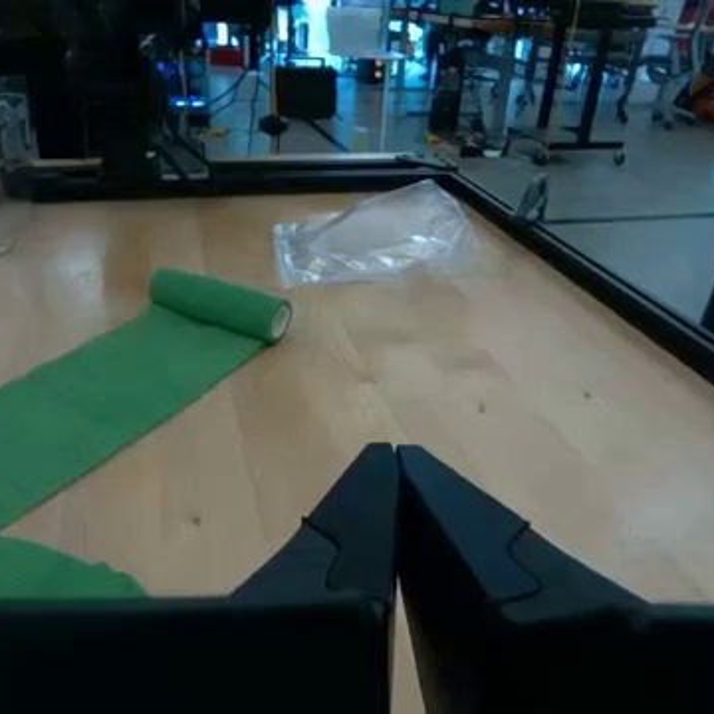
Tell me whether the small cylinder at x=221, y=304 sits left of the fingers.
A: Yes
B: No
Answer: A: Yes
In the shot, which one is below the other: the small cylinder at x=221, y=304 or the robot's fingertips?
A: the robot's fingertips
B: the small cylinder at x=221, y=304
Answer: A: the robot's fingertips
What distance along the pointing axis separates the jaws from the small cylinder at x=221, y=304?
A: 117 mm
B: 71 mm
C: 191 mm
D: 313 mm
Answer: D: 313 mm
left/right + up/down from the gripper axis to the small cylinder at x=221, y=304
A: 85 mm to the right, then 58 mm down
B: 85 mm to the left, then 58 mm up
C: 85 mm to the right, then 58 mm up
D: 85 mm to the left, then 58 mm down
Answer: D: 85 mm to the left, then 58 mm down
